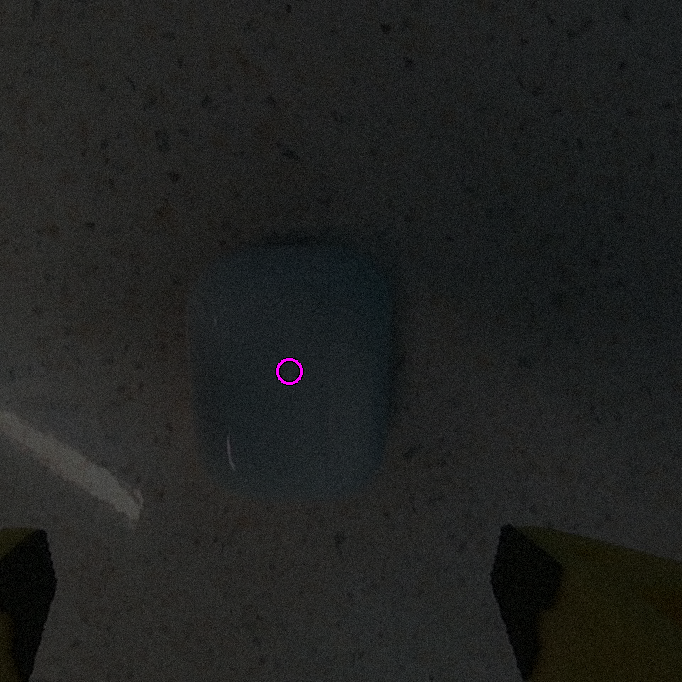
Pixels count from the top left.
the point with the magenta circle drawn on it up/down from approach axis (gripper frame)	Up by 1.6cm.
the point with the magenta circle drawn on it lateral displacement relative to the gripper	Right by 0.4cm.
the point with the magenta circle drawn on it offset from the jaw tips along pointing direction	3.5cm.
